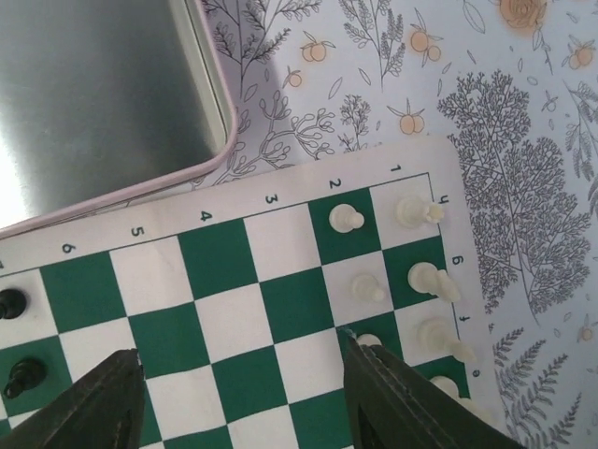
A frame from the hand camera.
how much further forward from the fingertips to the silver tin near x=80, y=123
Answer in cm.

13.5cm

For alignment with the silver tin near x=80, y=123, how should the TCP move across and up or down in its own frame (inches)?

3.5in to the left / 1.3in up

